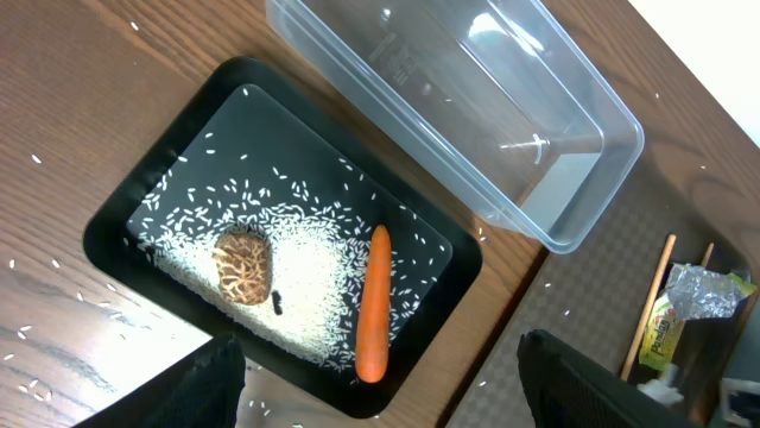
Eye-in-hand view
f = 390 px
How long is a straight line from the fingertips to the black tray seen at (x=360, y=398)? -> 0.291 m.
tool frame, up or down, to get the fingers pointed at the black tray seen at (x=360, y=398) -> Down.
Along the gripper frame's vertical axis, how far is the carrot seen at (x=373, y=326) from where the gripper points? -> 0.166 m down.
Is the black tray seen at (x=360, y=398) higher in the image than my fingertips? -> No.
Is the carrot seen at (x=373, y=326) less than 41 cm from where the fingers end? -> Yes.
